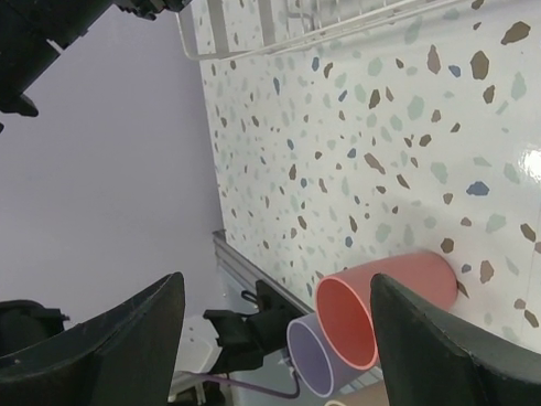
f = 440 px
Query: Checking: how far is the point at (485, 223) from the point at (139, 99)?
[a] 103.8 centimeters
[b] 21.2 centimeters
[c] 36.0 centimeters
[d] 61.2 centimeters
Result: d
Query: How far is the point at (53, 45) from where the picture was taken?
[a] 19.3 centimeters
[b] 29.4 centimeters
Result: b
Query: Which has more distance from the camera: the point at (435, 323) or the point at (277, 248)?
[a] the point at (277, 248)
[b] the point at (435, 323)
Result: a
